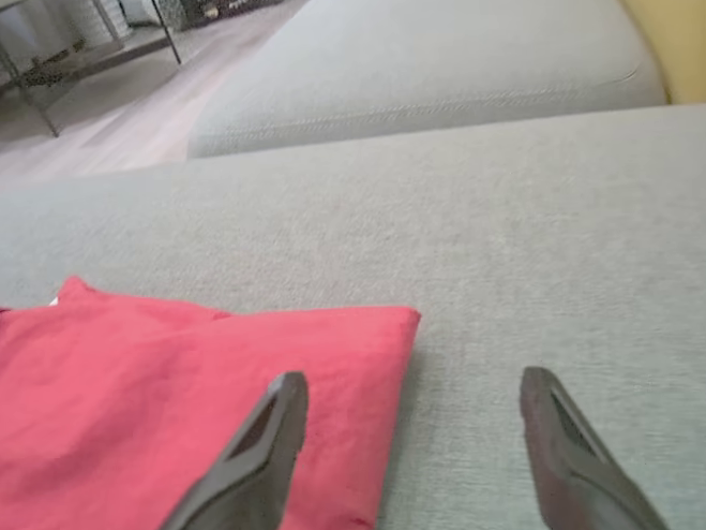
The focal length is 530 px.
Operator: Next: the surface at [588, 344] or the red garment at [73, 474], which is closer to the camera?
Robot: the red garment at [73, 474]
Operator: Along the viewing direction, how far away is the surface at [588, 35]?
Robot: 60.1 centimetres
Operator: what depth is the surface at [148, 383] at
Robot: 18.2 centimetres
